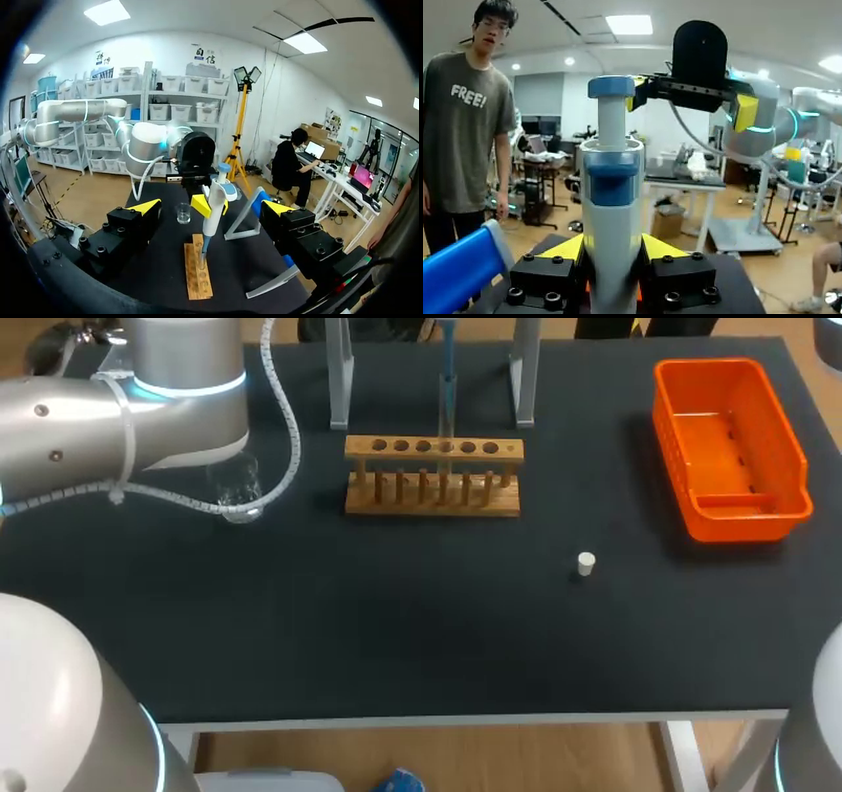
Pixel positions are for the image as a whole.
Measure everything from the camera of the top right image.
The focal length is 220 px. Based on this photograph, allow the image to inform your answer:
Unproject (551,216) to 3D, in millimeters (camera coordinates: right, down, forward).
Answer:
(-1011, 756, 2608)

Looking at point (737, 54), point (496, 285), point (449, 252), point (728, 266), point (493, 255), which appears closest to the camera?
point (449, 252)

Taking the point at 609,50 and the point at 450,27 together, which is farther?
the point at 609,50

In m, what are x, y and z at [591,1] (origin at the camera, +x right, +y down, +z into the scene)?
(-0.436, -1.811, 2.095)

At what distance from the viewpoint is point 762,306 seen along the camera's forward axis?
40.6 centimetres

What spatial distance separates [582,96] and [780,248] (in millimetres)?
5170

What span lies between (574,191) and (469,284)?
204.5 centimetres

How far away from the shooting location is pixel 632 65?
15.366 feet

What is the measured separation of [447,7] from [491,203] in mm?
2587

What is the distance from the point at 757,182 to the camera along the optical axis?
355.8 centimetres

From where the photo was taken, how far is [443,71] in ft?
1.608

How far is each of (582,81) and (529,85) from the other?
1615 millimetres

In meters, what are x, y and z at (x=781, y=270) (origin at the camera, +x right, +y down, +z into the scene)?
(1.455, 1.075, 1.564)

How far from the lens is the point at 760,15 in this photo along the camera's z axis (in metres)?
1.933

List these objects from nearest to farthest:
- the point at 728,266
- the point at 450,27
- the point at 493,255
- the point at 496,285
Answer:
the point at 493,255 → the point at 496,285 → the point at 728,266 → the point at 450,27

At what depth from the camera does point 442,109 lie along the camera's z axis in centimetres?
51.6

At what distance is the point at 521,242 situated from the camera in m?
1.881

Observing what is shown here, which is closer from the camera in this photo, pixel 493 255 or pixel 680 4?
pixel 493 255

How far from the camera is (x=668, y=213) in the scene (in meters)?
2.248

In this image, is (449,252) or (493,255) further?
(493,255)

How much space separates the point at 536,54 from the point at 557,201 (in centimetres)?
280.5

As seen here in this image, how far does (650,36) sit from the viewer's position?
317.6 centimetres

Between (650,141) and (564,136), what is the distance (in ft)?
7.378
